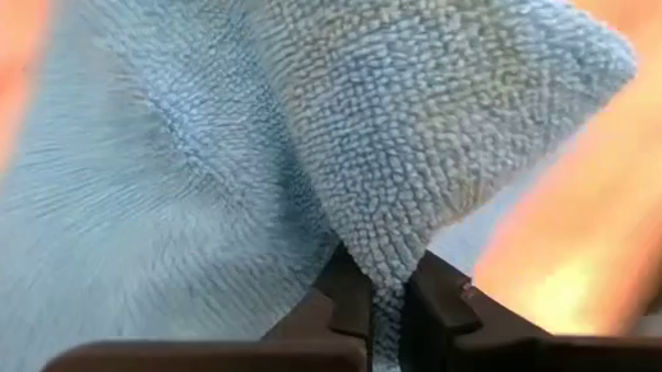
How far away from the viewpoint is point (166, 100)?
0.120 meters

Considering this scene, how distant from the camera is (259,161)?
12.1 cm

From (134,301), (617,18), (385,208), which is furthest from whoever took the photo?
(617,18)

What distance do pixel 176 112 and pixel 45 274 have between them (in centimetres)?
5.7

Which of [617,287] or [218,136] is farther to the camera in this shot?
[617,287]

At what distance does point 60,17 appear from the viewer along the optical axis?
0.401 ft

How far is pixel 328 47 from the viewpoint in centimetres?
9.0

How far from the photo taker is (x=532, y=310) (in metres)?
0.216

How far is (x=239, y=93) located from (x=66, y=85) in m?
0.051

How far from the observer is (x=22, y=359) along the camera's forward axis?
0.109 m

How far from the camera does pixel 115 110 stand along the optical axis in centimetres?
12.0

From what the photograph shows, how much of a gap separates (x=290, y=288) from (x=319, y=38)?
0.071 metres

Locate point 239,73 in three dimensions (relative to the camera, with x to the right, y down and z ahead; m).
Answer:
(-0.027, -0.033, 0.121)

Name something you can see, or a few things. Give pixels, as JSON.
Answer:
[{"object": "blue towel", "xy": [382, 283]}]

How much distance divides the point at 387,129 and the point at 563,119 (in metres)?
0.037

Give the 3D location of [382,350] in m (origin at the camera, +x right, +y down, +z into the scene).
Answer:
(0.011, 0.036, 0.089)

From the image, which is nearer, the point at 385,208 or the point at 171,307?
the point at 385,208

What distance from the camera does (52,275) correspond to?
0.374 feet
